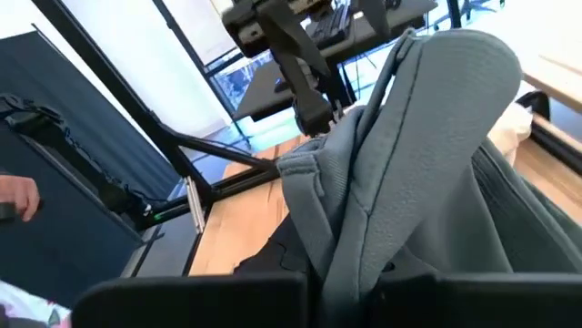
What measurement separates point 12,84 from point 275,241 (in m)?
2.867

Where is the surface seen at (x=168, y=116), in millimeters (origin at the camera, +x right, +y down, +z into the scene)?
(-1397, -538, 3230)

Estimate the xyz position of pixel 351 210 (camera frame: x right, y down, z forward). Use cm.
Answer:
(1.3, 1.0, 6.7)

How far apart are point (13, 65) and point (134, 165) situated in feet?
3.643

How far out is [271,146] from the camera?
952mm

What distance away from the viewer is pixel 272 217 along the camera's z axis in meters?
0.677

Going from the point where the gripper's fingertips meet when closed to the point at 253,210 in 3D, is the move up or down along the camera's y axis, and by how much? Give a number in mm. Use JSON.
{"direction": "down", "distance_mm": 93}

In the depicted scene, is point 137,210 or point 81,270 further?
point 81,270

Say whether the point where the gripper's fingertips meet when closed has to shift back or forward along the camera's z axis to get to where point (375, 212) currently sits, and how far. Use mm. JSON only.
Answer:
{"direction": "back", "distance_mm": 45}

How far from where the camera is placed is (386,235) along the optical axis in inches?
2.52

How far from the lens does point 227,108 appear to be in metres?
3.265

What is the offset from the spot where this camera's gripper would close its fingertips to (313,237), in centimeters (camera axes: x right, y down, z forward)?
(-0.6, -0.2, -4.0)

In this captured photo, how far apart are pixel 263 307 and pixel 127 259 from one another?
291.5 centimetres

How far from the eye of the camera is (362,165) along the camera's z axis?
68 millimetres

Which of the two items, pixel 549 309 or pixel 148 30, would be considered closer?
pixel 549 309

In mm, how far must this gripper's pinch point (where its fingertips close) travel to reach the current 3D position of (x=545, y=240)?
90

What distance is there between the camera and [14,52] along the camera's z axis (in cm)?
216.9

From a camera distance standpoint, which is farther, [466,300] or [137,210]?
[137,210]

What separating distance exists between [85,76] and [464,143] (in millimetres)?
3378

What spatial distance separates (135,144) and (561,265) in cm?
326.8

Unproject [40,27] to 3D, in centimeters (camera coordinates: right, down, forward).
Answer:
(-213.3, -114.5, 243.8)

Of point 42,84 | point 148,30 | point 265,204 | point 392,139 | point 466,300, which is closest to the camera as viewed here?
point 466,300

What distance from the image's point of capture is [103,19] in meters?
2.698

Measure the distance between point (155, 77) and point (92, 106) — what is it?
0.662 m

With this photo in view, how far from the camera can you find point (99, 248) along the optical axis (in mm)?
2277

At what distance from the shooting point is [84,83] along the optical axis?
2.629 meters

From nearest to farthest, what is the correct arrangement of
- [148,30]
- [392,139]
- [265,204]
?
[392,139] < [265,204] < [148,30]
